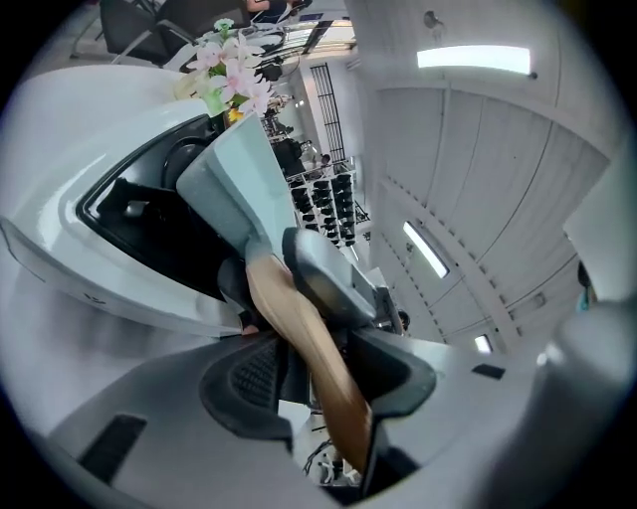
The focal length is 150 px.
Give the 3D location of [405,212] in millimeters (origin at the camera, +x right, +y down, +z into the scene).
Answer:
(1901, -940, 2909)

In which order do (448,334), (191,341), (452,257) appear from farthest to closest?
(448,334) > (452,257) > (191,341)

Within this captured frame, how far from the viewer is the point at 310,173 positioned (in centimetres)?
284.3

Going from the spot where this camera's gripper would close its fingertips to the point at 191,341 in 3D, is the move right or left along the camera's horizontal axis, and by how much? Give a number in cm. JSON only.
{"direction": "left", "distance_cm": 15.4}

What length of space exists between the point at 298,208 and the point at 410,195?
2.251 metres

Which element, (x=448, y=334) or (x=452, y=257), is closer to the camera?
(x=452, y=257)

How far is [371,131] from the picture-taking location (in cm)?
252.2

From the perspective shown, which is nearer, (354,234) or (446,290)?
(446,290)

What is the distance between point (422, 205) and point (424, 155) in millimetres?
897

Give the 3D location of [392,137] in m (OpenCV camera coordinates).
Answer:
(1.490, -2.339, 2.345)

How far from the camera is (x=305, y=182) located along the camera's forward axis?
257.4 cm

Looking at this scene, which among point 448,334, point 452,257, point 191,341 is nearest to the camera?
point 191,341

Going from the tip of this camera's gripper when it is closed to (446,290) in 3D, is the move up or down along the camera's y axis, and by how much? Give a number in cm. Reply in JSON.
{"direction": "down", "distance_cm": 60.5}

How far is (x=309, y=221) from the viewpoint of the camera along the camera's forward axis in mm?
3110

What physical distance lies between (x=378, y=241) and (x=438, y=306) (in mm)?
2602

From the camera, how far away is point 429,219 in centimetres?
222.1

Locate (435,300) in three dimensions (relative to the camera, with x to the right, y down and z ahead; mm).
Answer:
(2533, 964, 2680)

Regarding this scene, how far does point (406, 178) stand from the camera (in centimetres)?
253.4

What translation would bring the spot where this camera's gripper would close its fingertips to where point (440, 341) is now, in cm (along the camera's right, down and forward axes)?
(288.7, 196.4, 256.6)

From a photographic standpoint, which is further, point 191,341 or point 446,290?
point 446,290

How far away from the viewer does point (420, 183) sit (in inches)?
87.60

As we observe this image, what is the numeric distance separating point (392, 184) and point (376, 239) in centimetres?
193.8

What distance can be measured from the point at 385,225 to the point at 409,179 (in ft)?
5.633

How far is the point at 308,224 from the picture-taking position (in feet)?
10.385

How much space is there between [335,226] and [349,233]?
0.525m

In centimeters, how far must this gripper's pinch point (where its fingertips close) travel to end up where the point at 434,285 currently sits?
352.8

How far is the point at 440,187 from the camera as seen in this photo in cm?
181.6
